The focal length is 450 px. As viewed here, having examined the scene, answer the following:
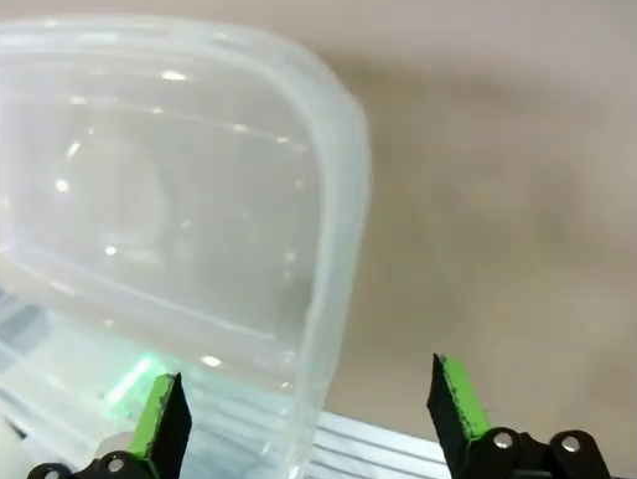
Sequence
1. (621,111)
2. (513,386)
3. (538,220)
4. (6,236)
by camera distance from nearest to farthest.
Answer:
(621,111)
(538,220)
(513,386)
(6,236)

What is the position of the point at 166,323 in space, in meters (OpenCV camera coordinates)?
(-0.096, 0.052, 0.271)

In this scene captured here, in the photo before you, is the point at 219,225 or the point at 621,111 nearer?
the point at 621,111

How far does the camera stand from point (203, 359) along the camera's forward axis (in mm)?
273

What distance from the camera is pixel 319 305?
0.748ft

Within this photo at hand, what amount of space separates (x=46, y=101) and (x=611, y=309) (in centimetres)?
34.0

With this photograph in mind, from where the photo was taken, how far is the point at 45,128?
0.825 feet

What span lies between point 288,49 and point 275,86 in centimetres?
1.8

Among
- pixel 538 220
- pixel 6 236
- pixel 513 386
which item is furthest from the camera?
pixel 6 236

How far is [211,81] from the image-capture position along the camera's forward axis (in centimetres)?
20.5

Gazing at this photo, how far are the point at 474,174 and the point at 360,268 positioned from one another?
2.76 inches

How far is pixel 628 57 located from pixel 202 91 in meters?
0.194

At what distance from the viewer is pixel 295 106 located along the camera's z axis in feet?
0.645

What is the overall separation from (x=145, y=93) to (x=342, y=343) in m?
0.169

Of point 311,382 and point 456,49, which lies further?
point 311,382

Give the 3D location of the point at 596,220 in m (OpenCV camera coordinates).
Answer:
(0.120, -0.010, 0.170)

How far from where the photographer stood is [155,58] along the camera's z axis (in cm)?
21.0

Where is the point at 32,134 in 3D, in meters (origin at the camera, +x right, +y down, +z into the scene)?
(-0.192, -0.075, 0.257)

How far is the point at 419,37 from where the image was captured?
0.170 meters

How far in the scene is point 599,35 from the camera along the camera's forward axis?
0.470 feet

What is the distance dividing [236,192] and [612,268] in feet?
0.603

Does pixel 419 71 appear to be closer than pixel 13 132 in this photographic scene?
Yes

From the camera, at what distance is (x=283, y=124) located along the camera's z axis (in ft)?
0.661
